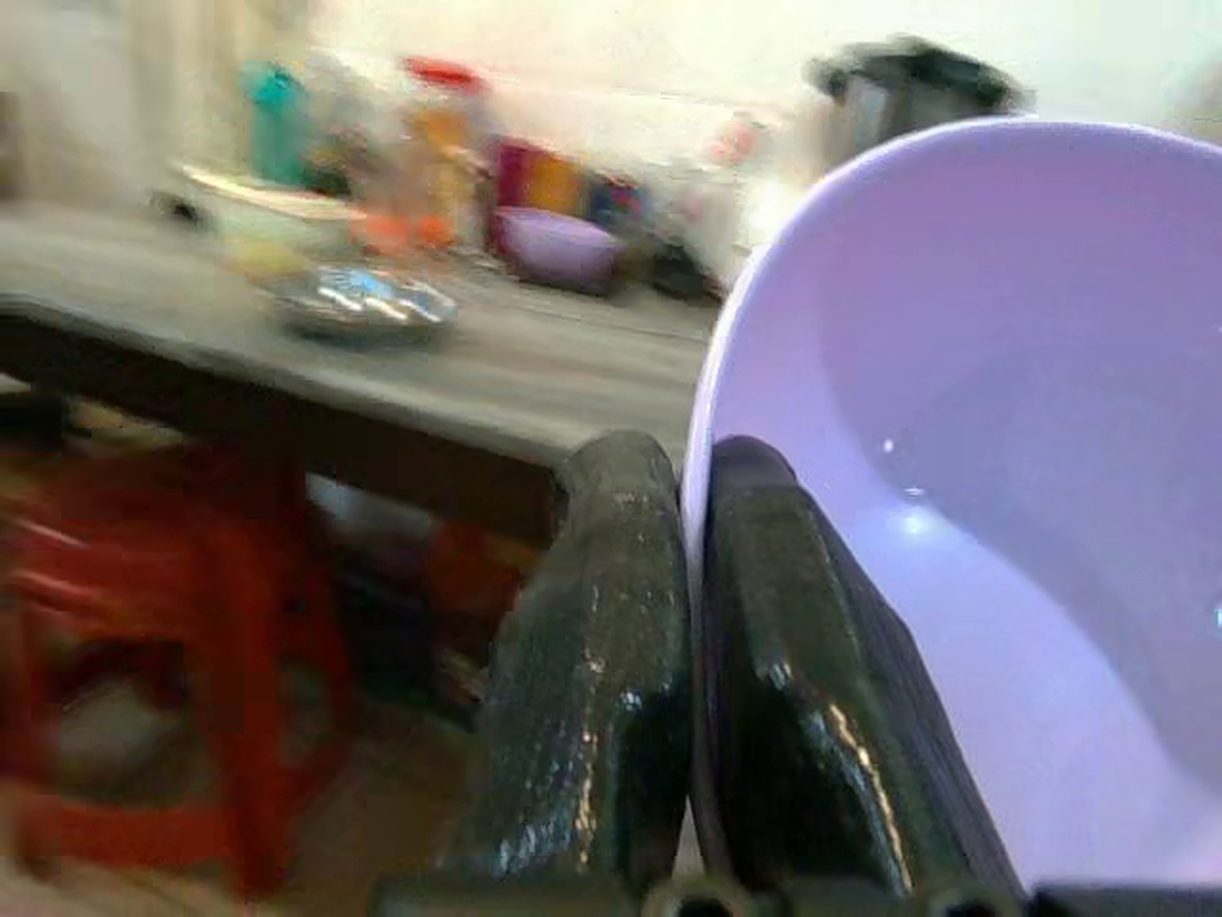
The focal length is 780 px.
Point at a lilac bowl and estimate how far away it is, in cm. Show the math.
Location: (562, 249)
Edges: (503, 238), (616, 260)
Size in the image = sqrt((616 - 503)**2 + (260 - 238)**2) = 115 px
True size ~ 14.8 cm
Distance from the camera = focal length * true size / size in the image = 780 * 14.8 / 115 = 100.4 cm
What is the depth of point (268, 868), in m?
0.903
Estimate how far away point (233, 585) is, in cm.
83.7
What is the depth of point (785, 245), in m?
0.095
